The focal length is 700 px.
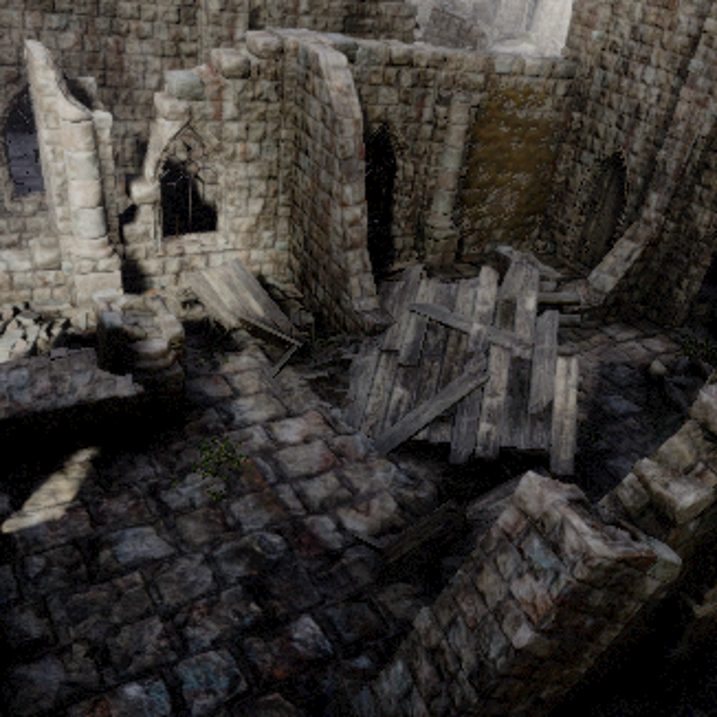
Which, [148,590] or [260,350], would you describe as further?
[260,350]

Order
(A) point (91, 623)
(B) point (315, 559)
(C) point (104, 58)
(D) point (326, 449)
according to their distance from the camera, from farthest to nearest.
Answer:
(C) point (104, 58)
(D) point (326, 449)
(B) point (315, 559)
(A) point (91, 623)

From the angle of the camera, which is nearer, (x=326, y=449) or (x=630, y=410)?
(x=326, y=449)

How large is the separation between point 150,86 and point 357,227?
7.68 meters

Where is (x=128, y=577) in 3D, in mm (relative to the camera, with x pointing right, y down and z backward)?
(-3500, 3420, -11016)

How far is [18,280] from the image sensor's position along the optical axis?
17399 mm

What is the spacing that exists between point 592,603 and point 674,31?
18117mm

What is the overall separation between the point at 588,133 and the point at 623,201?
2.53m

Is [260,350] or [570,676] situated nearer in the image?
[570,676]

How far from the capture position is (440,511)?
1202 centimetres

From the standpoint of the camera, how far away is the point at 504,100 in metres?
21.3

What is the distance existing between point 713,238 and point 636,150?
3.77 metres

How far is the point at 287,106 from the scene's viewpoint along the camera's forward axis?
18.1 meters

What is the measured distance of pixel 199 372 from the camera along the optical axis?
15980mm

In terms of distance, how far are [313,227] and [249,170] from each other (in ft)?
7.17

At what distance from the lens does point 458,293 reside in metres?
17.3

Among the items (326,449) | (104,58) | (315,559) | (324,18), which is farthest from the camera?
(324,18)

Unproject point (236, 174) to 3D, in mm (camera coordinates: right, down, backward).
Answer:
(-2973, -4536, -18589)

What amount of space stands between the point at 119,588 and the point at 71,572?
0.81 meters

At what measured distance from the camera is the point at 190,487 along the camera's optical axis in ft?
42.1

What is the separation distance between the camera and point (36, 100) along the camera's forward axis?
52.7 ft

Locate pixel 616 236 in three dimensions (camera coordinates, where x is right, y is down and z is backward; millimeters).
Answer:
(8262, -3810, -22012)

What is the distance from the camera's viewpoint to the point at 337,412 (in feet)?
50.2
